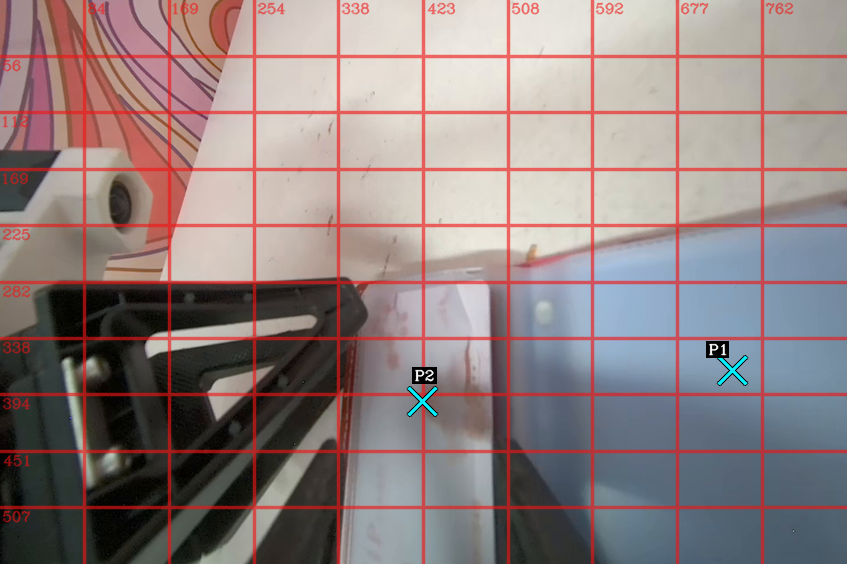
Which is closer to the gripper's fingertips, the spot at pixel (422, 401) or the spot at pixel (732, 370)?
spot at pixel (422, 401)
